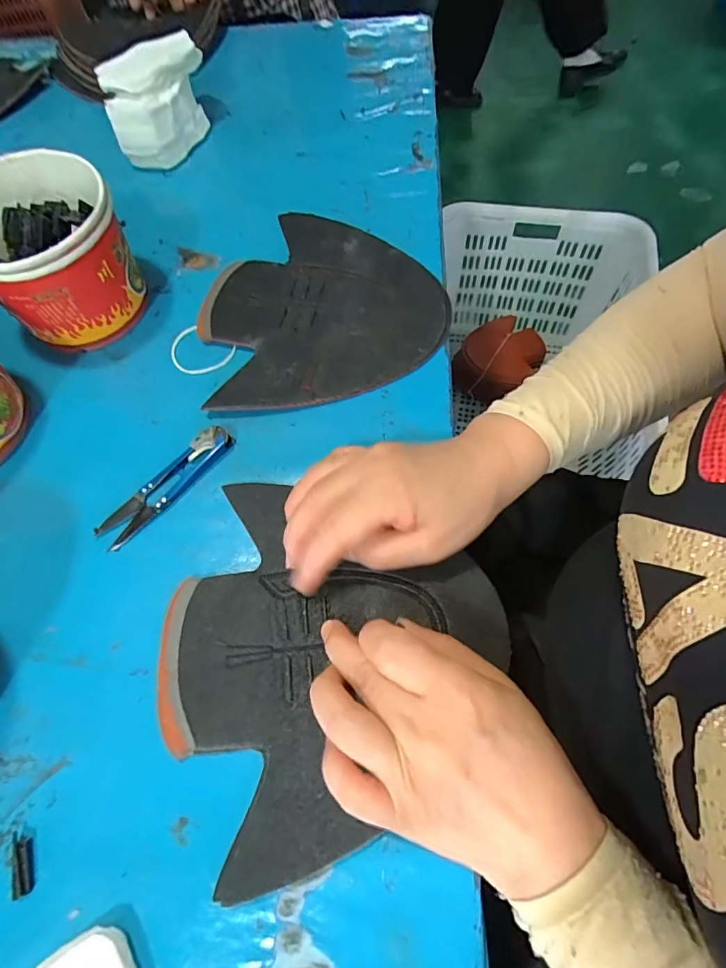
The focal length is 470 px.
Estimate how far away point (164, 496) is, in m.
0.306
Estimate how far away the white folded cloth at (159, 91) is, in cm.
45.7
